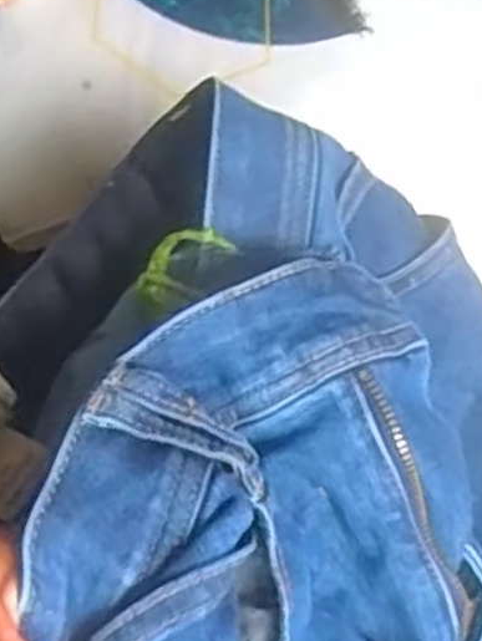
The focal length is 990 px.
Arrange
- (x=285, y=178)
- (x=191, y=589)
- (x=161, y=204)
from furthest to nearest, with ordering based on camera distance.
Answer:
(x=161, y=204) > (x=285, y=178) > (x=191, y=589)

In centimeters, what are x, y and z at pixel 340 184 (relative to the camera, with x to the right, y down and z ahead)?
(4.0, -5.4, 39.3)

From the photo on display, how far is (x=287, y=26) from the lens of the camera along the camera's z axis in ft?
2.15

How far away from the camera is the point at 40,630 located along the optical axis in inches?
10.38

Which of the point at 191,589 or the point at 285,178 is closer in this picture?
the point at 191,589

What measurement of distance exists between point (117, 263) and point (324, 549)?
14.5 cm

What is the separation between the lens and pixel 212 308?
0.33m

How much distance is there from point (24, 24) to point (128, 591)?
0.49m

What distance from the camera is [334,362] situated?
321 millimetres

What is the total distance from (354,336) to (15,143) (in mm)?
410

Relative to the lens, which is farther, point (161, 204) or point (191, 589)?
point (161, 204)

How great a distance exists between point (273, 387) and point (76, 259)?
4.64 inches

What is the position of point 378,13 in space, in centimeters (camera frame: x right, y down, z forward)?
(9.0, -20.3, 64.0)

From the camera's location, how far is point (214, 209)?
14.86 inches

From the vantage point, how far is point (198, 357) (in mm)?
330

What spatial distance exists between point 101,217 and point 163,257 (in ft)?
0.12

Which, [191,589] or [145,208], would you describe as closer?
[191,589]

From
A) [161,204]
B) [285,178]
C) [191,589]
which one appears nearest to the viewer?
[191,589]

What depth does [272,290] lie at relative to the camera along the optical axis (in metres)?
0.33

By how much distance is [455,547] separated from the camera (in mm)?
331

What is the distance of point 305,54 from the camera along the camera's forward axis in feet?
2.10

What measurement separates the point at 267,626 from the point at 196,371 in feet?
0.28

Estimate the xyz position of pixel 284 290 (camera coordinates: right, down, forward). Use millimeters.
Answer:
(15, -10, 332)
